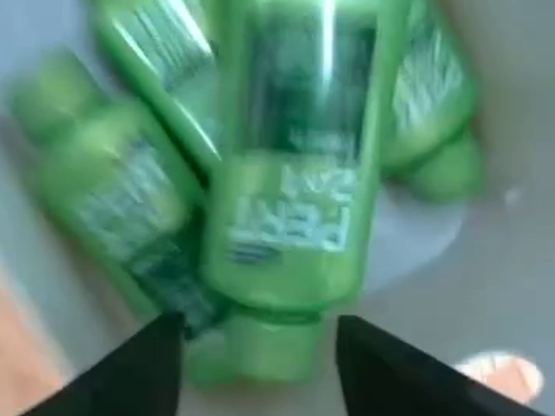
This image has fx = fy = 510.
Suppose a gust pushed the green cap near (53, 95) leftward in the camera's view. Would that bring it nearer to the bright green bottle near (152, 21) side to side?

no

Turned upside down, would this picture show the green cap near (53, 95) on the gripper's left?

no

Which of the green cap near (53, 95) or the bright green bottle near (152, 21) would a wiper moving downward from the image's top border reach sooner?

the bright green bottle

If the camera turned toward the bright green bottle near (152, 21) and badly overshot, from which edge of the view would the bright green bottle near (152, 21) leave, right or left?

right

